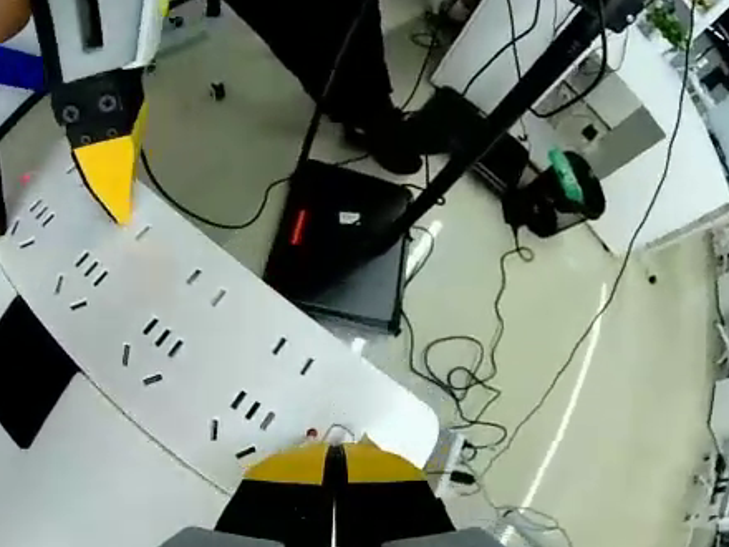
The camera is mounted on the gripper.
1. Could you work out the distance between the surface at (x=362, y=433) and the surface at (x=464, y=72) (m)?
about 1.544m
2. What depth does the camera see the surface at (x=143, y=191) at (m)?
about 0.124m
3. Does the surface at (x=247, y=174) appear closer to the camera than the surface at (x=91, y=169) in this picture?
no
4. In this image, is the surface at (x=365, y=252) over 0.57m away from the camera?
yes
5. Say which is more distant from the camera: the surface at (x=464, y=72) or the surface at (x=144, y=277).
the surface at (x=464, y=72)
6. Does the surface at (x=362, y=433) sit beyond the 0.07m mark from the camera?
yes
